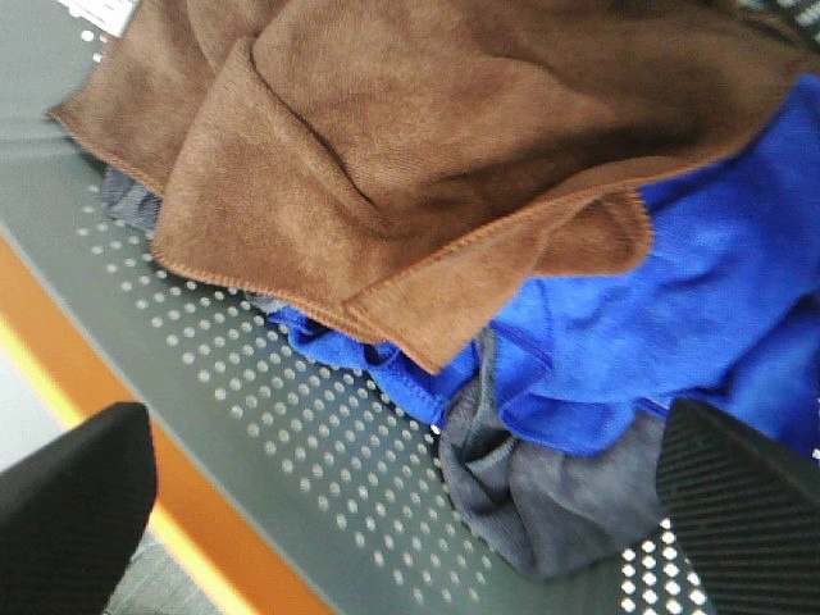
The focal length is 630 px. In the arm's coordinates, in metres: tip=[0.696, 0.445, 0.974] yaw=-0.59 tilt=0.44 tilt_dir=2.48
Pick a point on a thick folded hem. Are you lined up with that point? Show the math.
Thick folded hem: pixel (538, 231)
Spot straight below the gripper: (568, 245)
Gap right in the picture ≈ -0.007 m
Gap up in the picture ≈ 0.011 m
Picture right, in the arm's axes = (cos(yaw), sin(yaw)) = (cos(-0.59), sin(-0.59)) = (0.831, -0.556)
Picture up, in the arm's axes = (-sin(yaw), cos(yaw)) = (0.556, 0.831)
Move = gap right * picture right + gap up * picture up = -0.007 * (0.831, -0.556) + 0.011 * (0.556, 0.831) = (0.000, 0.013) m
Goal = tip + move = (0.696, 0.445) + (0.000, 0.013) = (0.696, 0.458) m
Distance to move = sqrt(0.000^2 + 0.013^2) = 0.013 m
Lined up (within 0.02 m)? 0.013 < 0.02, so yes
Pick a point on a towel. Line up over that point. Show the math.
Towel: pixel (423, 140)
Spot straight below the gripper: (568, 245)
Gap right in the picture ≈ -0.055 m
Gap up in the picture ≈ 0.041 m
Picture right, in the arm's axes = (cos(yaw), sin(yaw)) = (cos(-0.59), sin(-0.59)) = (0.831, -0.556)
Picture up, in the arm's axes = (-sin(yaw), cos(yaw)) = (0.556, 0.831)
Move = gap right * picture right + gap up * picture up = -0.055 * (0.831, -0.556) + 0.041 * (0.556, 0.831) = (-0.023, 0.065) m
Goal = tip + move = (0.696, 0.445) + (-0.023, 0.065) = (0.673, 0.510) m
Distance to move = sqrt((-0.023)^2 + 0.065^2) = 0.069 m
Already lined up (within 0.02 m)? 0.069 >= 0.02, so no
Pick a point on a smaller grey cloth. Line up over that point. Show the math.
Smaller grey cloth: pixel (538, 500)
Spot straight below the gripper: (568, 245)
Gap right in the picture ≈ 0.000 m
Gap up in the picture ≈ -0.118 m
Picture right, in the arm's axes = (cos(yaw), sin(yaw)) = (cos(-0.59), sin(-0.59)) = (0.831, -0.556)
Picture up, in the arm's axes = (-sin(yaw), cos(yaw)) = (0.556, 0.831)
Move = gap right * picture right + gap up * picture up = 0.000 * (0.831, -0.556) + (-0.118) * (0.556, 0.831) = (-0.066, -0.098) m
Goal = tip + move = (0.696, 0.445) + (-0.066, -0.098) = (0.630, 0.347) m
Distance to move = sqrt((-0.066)^2 + (-0.098)^2) = 0.118 m
Already lined up (within 0.02 m)? 0.118 >= 0.02, so no
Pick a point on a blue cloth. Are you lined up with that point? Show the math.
Blue cloth: pixel (718, 282)
Spot straight below the gripper: (568, 245)
Gap right in the picture ≈ 0.056 m
Gap up in the picture ≈ -0.008 m
Picture right, in the arm's axes = (cos(yaw), sin(yaw)) = (cos(-0.59), sin(-0.59)) = (0.831, -0.556)
Picture up, in the arm's axes = (-sin(yaw), cos(yaw)) = (0.556, 0.831)
Move = gap right * picture right + gap up * picture up = 0.056 * (0.831, -0.556) + (-0.008) * (0.556, 0.831) = (0.042, -0.038) m
Goal = tip + move = (0.696, 0.445) + (0.042, -0.038) = (0.738, 0.407) m
Distance to move = sqrt(0.042^2 + (-0.038)^2) = 0.057 m
Lined up (within 0.02 m)? 0.057 >= 0.02, so no
